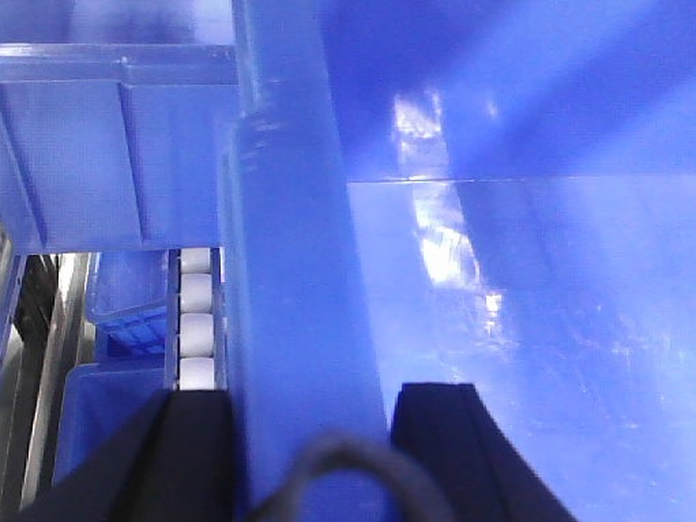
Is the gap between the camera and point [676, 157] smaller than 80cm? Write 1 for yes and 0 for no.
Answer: 1
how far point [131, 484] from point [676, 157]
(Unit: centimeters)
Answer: 34.0cm
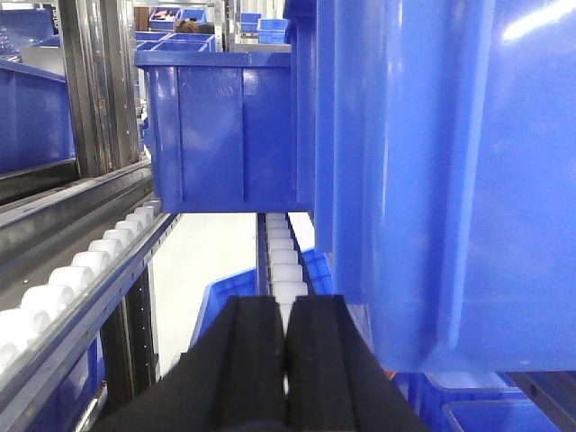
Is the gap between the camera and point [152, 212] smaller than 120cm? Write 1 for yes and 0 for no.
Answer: 1
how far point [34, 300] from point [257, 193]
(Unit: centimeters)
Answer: 27.1cm
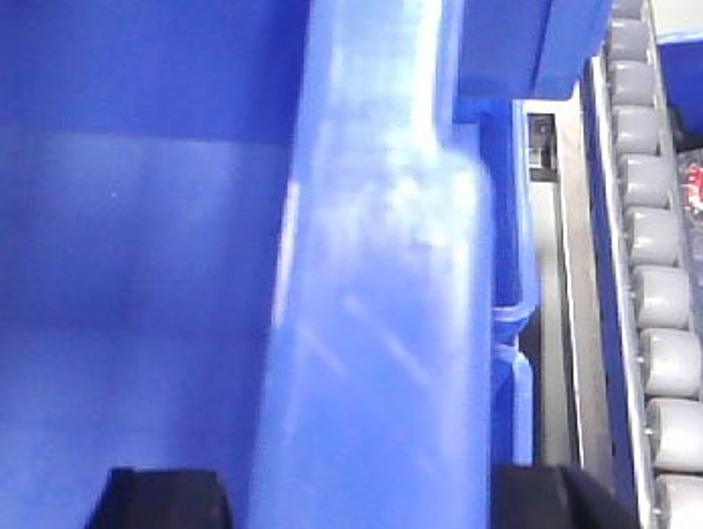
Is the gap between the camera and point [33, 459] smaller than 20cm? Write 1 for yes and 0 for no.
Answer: 0
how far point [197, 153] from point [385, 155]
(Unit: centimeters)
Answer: 20.6cm
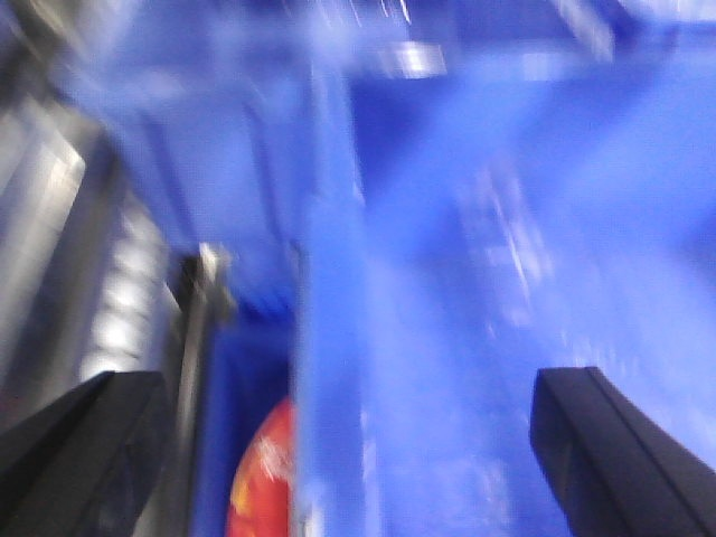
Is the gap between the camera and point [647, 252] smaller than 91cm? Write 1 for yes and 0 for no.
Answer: 1
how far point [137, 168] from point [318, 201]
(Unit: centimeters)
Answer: 22.0cm
